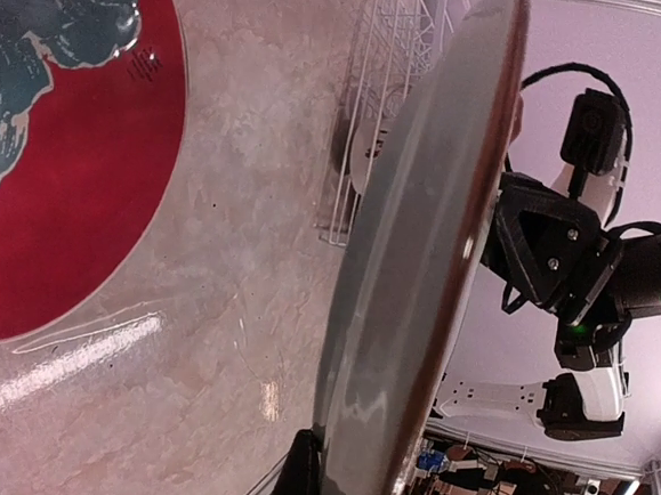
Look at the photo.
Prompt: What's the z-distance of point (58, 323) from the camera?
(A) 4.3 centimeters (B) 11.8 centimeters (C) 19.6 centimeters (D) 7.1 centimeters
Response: C

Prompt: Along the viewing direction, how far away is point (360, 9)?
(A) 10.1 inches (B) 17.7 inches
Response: B

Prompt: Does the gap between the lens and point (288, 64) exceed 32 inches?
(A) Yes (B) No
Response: B

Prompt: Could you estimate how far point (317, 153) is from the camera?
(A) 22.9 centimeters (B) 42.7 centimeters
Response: B

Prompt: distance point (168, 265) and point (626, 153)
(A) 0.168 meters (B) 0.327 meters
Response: B

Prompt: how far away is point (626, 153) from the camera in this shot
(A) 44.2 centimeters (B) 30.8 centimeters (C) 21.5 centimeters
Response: C

